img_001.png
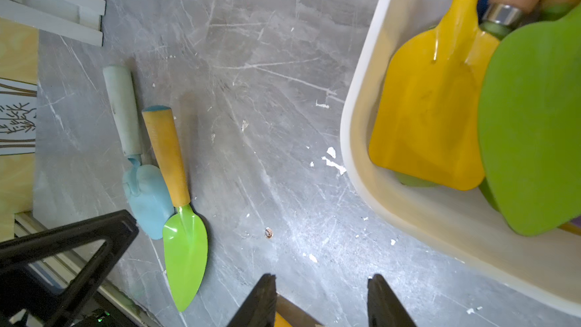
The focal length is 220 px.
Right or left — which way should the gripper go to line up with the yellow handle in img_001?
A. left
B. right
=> A.
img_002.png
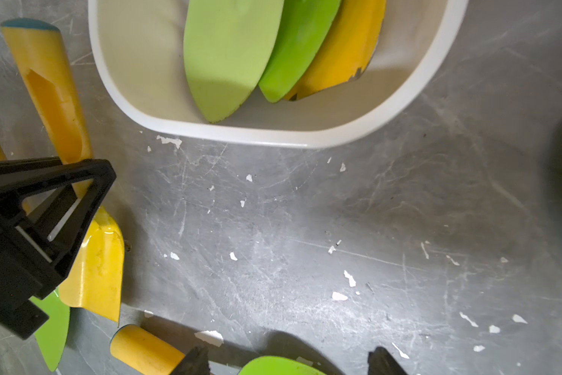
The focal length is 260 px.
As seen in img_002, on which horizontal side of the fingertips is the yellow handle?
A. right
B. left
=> B.
